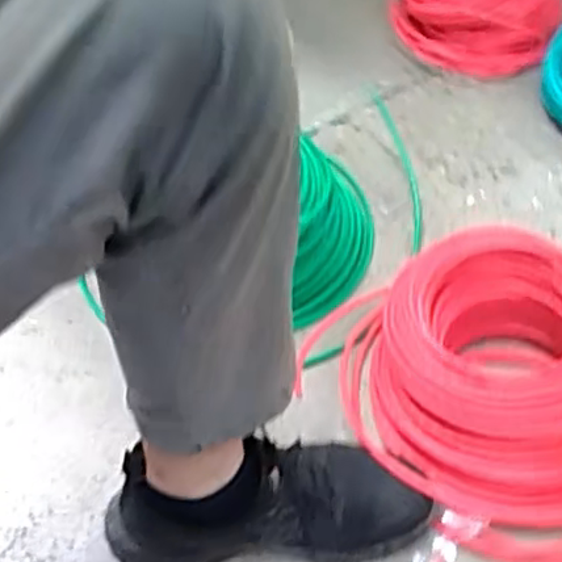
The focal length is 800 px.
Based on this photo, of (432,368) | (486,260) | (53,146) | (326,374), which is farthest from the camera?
(326,374)

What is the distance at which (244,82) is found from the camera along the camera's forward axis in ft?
1.111

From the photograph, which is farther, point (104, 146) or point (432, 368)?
point (432, 368)

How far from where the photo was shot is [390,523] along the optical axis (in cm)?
65.3

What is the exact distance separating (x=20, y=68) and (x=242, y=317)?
0.630 feet

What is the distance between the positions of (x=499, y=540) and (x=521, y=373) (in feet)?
0.489

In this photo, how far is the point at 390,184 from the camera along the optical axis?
1019 millimetres

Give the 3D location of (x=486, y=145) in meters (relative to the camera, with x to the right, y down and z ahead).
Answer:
(0.260, -0.171, 1.022)

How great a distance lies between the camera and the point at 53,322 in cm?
82.3

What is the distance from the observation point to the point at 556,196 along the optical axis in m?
0.943

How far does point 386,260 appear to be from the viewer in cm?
94.8

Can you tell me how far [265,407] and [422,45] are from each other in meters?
0.730

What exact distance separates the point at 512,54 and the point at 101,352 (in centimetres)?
68.8

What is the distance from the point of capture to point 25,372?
30.65 inches

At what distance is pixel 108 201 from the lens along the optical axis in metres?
0.345

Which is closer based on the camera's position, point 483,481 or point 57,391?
point 483,481

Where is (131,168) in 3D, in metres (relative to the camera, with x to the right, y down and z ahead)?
(-0.063, -0.047, 0.343)

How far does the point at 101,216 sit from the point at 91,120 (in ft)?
0.136

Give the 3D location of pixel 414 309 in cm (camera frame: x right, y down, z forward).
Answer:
(11.9, 2.6, 71.7)

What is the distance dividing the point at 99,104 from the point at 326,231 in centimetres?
50.9

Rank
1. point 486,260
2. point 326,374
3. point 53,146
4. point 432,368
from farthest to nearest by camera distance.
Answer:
point 326,374 → point 486,260 → point 432,368 → point 53,146

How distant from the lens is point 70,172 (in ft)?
1.087

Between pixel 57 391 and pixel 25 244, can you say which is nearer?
pixel 25 244
